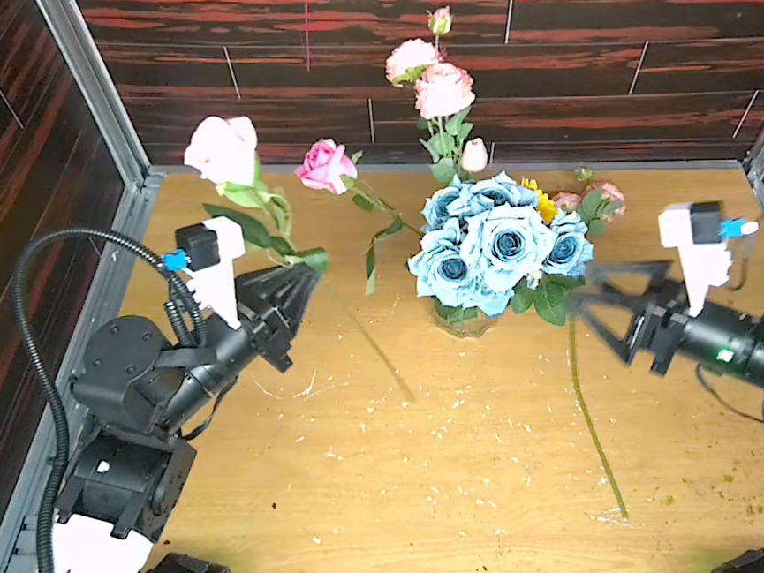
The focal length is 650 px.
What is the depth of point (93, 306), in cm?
108.7
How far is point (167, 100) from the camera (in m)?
1.135
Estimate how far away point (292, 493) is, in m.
0.858
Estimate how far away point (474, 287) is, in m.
0.663
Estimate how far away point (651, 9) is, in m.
0.979
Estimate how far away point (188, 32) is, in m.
1.020
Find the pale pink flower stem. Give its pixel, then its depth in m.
(598, 204), 1.086 m
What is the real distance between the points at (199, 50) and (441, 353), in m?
0.615
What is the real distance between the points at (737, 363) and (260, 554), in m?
0.617
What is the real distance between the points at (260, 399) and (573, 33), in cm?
72.6
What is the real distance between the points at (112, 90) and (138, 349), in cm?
78.2
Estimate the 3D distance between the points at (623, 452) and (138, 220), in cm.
90.2
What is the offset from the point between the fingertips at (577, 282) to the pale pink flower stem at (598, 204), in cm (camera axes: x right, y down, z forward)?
15.2, -9.4, 46.5
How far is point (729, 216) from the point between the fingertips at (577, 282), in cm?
14.7
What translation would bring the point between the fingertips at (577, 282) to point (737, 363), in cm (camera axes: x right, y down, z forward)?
11.5, 6.1, -7.8
